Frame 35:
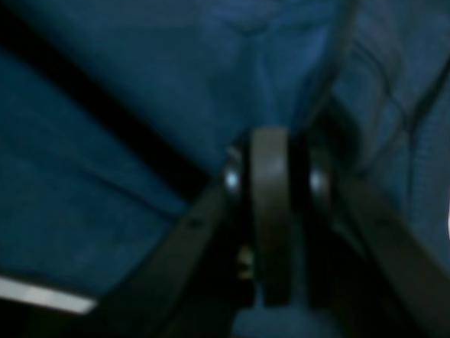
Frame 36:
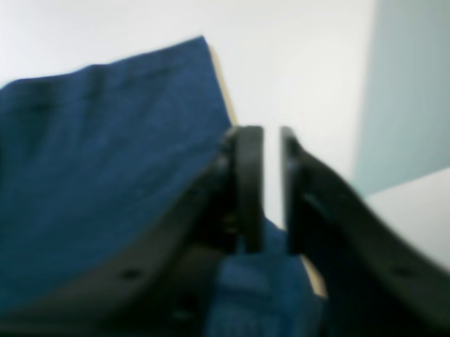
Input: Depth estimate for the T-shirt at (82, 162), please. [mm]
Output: Approximately 191 millimeters.
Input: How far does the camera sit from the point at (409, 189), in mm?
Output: Approximately 196 millimeters.
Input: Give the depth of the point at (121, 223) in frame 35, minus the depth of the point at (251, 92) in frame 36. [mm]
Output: -42 millimeters.
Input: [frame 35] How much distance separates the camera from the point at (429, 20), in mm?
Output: Approximately 171 millimeters.
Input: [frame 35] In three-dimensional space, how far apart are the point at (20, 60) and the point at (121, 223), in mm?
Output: Approximately 67 millimeters.
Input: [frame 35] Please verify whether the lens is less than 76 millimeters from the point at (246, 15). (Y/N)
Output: N.
